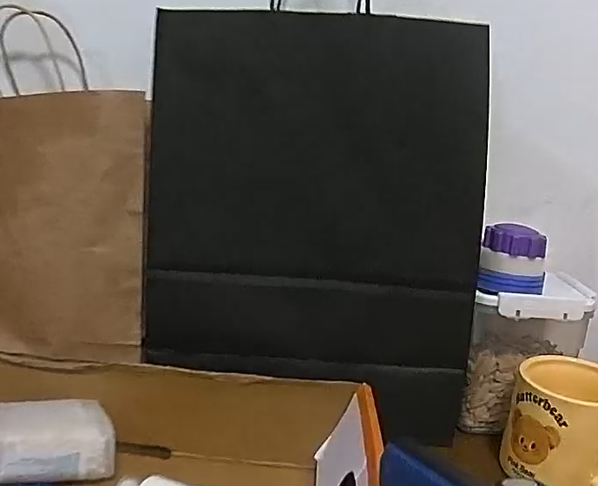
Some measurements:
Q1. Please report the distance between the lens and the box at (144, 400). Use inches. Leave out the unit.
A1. 17.8

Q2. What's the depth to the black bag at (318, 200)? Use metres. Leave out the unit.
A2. 0.486

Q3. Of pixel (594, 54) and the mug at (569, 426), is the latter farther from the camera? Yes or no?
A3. no

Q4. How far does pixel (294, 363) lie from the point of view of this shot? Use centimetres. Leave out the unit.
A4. 50.5

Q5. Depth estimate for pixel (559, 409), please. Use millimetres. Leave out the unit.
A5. 426

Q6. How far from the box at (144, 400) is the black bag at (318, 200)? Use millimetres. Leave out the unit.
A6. 197

